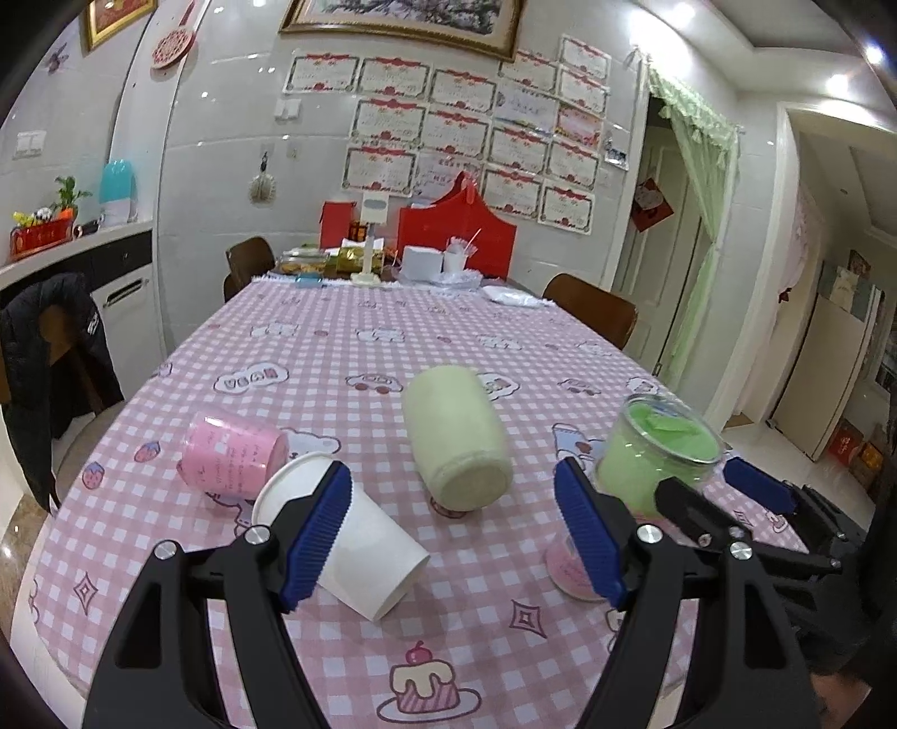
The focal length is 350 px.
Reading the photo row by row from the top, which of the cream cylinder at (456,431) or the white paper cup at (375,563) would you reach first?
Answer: the cream cylinder
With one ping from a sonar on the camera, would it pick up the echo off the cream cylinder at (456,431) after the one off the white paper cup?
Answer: yes
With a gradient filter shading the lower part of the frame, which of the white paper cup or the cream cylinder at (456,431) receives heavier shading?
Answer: the white paper cup
